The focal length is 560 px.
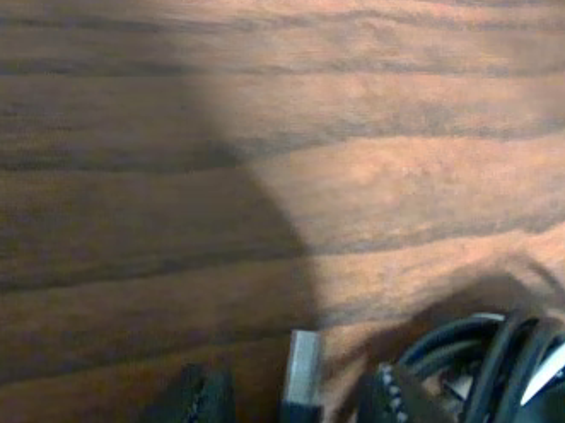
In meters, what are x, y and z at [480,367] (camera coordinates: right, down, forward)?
(0.042, 0.033, 0.117)

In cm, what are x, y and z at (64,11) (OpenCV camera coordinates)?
(-3.6, -3.3, 9.0)

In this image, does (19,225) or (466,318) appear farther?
(466,318)

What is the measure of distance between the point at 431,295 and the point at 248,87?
6.4cm

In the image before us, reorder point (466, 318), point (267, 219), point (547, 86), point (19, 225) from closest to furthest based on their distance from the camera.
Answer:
point (19, 225) → point (267, 219) → point (466, 318) → point (547, 86)

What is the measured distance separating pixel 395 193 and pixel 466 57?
0.043 meters

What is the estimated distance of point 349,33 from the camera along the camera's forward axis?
0.393 feet

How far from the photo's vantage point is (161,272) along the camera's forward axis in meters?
0.097

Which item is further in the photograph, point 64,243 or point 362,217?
point 362,217

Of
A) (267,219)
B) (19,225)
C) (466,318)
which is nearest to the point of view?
(19,225)

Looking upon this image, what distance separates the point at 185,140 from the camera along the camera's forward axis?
0.328 feet

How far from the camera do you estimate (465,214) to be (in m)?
0.136

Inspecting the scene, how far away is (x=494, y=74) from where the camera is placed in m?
0.144

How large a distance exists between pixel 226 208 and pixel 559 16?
12.2cm

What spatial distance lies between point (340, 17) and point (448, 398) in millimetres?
89

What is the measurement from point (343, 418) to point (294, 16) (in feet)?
0.274

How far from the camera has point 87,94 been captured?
0.301ft

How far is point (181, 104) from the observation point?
10.0cm

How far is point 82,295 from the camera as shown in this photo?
0.296 feet

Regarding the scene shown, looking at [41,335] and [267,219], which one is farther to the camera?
[267,219]

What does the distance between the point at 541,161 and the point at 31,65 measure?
0.130 metres

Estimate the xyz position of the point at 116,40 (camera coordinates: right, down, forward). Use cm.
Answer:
(-2.8, -2.9, 9.5)

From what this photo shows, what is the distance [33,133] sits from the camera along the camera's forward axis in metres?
0.087
